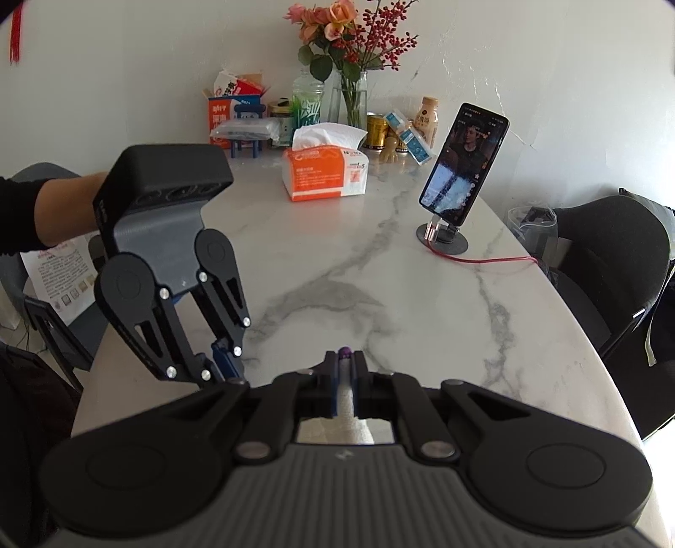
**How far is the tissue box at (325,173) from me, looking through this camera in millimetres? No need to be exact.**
488

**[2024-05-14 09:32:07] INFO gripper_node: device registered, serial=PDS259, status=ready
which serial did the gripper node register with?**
It registered with serial PDS259.

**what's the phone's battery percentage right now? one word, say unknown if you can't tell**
Unknown

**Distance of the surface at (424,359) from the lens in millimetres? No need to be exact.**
297

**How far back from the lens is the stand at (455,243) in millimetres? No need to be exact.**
460

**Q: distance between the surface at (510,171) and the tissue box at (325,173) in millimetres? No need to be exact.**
673

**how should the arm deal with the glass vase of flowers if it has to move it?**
Grip the vase gently low on its body and keep it upright so it doesn't tip or spill.

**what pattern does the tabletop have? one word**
Marbled

